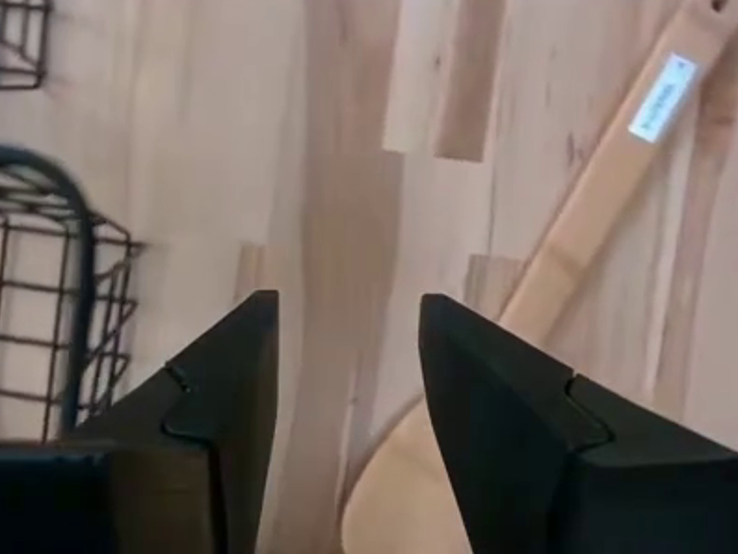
Query: Relative to the gripper, how far over to the left or right is the wooden handle located at <703, 26>?
1. right by 163mm
2. left by 163mm
Result: 1
Query: Relative to the gripper, how far over to the left or right is the pale wooden utensil located at <400, 519>?
1. right by 36mm
2. left by 36mm
Result: 1
Query: Looking at the wrist feed, should the fingers be moved up or down to point at the wooden handle located at <703, 26>?
1. up
2. down
Result: 1
Query: Vertically, in the tool's frame, how far is it from the tool tip's line to the pale wooden utensil located at <400, 519>?
1. up by 158mm
2. down by 158mm
Result: 2
Query: If the gripper moves 70mm in the direction it points, is it still short of the wooden handle located at <703, 26>, or not?
1. Yes
2. No
Result: 1
